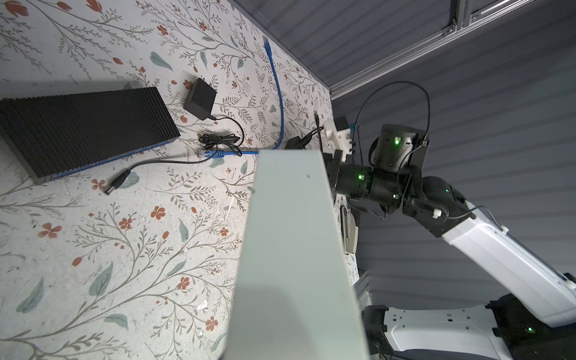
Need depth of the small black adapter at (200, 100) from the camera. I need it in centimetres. 32.0 centimetres.
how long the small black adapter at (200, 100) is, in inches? 2.1 inches.
